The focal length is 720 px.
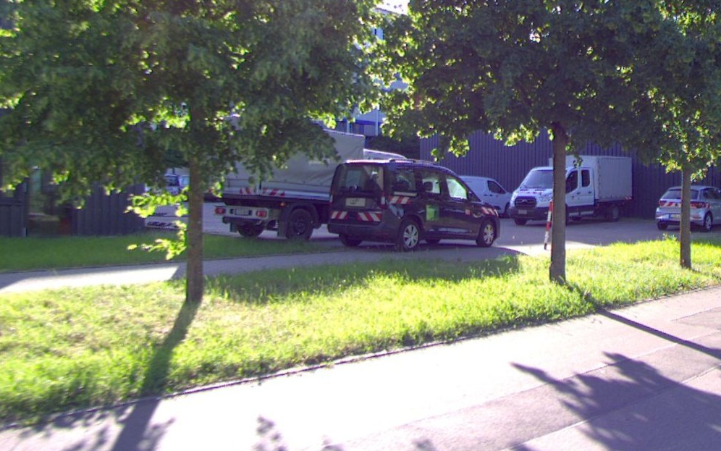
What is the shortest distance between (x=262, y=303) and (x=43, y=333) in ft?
7.76

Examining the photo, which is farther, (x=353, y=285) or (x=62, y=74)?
(x=353, y=285)

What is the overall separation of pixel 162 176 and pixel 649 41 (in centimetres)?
532

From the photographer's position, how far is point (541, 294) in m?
8.64

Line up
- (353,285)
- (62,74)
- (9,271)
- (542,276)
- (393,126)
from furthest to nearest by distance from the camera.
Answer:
1. (9,271)
2. (542,276)
3. (353,285)
4. (393,126)
5. (62,74)

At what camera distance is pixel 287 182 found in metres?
15.9

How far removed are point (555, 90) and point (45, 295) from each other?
610 cm

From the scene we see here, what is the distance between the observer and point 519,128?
1018 cm

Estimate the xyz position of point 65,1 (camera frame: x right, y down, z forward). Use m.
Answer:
(-2.65, -1.98, 7.01)

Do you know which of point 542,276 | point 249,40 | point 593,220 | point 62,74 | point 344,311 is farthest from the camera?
point 593,220

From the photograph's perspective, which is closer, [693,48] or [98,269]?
[693,48]

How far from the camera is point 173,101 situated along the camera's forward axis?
6.78m

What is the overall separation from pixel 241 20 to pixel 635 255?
9.48 metres

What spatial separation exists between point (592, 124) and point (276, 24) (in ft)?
12.4

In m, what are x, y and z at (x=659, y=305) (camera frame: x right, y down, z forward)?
(3.81, 1.00, 8.75)

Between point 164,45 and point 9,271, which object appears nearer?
point 164,45

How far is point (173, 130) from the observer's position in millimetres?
6756

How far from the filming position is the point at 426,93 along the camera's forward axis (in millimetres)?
9346

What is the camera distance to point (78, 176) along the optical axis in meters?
6.68

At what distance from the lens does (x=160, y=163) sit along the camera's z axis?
7.48 meters

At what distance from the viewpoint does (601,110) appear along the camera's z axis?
8.29 metres

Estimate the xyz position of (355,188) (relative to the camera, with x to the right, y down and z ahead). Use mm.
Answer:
(-67, -717, 14556)

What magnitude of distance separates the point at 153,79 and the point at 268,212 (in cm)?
898
